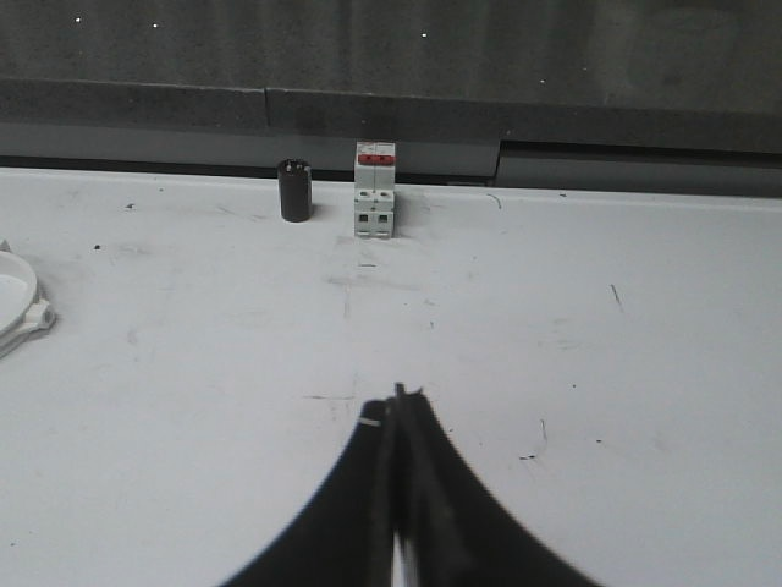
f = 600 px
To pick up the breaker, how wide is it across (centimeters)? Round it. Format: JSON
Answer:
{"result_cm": 3}
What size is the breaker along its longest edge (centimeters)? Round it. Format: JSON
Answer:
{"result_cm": 8}
